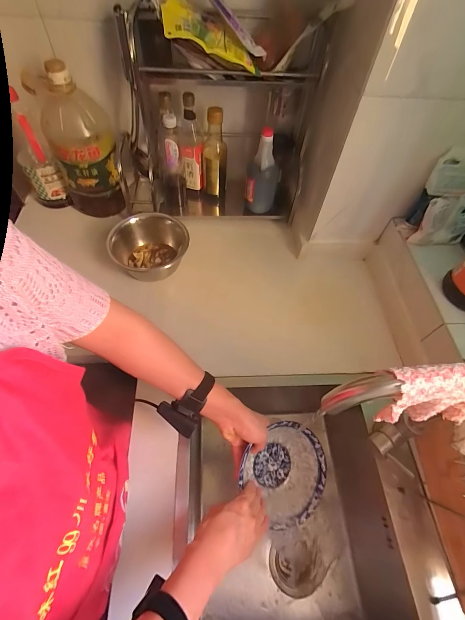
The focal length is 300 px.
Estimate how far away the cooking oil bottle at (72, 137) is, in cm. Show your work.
Edges: (48, 59), (113, 216)
True size ≈ 42.2 cm
Size in pixels = sqrt((113 - 48)^2 + (216 - 59)^2) = 170 px
Distance = focal length * true size / size in pixels = 300 * 42.2 / 170 = 74.5 cm
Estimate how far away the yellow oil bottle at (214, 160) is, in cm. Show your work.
Edges: (218, 106), (218, 213)
True size ≈ 30.0 cm
Size in pixels = 213 - 106 = 107 px
Distance = focal length * true size / size in pixels = 300 * 30.0 / 107 = 84.1 cm
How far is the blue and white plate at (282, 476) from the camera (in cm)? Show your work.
Edges: (282, 420), (282, 531)
True size ≈ 20.8 cm
Size in pixels = 531 - 420 = 111 px
Distance = focal length * true size / size in pixels = 300 * 20.8 / 111 = 56.2 cm
